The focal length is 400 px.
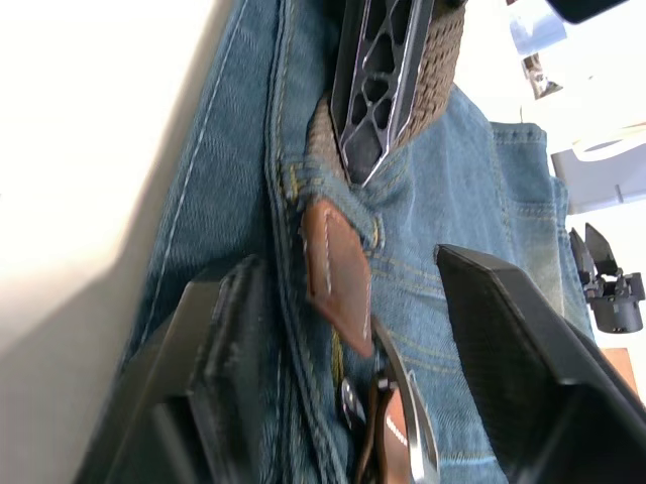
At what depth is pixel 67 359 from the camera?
3.04 inches

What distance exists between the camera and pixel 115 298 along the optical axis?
86mm

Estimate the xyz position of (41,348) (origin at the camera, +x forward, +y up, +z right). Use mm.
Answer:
(75, -21, -54)

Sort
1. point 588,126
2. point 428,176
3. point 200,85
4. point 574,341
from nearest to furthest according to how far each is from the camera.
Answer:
point 574,341 → point 200,85 → point 428,176 → point 588,126

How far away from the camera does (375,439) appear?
0.351ft

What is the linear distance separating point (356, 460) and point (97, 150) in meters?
0.101

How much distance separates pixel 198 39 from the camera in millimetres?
122

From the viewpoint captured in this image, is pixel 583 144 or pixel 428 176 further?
pixel 583 144

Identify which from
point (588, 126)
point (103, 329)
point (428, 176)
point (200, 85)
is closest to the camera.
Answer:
point (103, 329)

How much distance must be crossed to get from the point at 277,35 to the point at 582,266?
0.577 meters

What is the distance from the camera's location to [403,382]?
0.120m

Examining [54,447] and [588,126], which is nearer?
[54,447]

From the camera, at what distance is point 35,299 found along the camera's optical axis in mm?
76

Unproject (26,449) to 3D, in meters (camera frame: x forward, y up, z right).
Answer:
(0.070, -0.038, -0.053)

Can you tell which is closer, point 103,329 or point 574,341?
point 574,341

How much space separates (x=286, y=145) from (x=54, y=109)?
6.1 centimetres

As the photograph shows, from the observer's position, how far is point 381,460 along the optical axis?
0.104 metres

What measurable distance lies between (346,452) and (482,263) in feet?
0.201

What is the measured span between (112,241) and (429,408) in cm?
13.4

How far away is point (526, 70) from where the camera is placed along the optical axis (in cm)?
64.3

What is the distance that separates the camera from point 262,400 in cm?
9.2

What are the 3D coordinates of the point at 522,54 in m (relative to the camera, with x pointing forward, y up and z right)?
(0.568, 0.264, 0.288)

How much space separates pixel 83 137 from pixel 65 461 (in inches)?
2.65
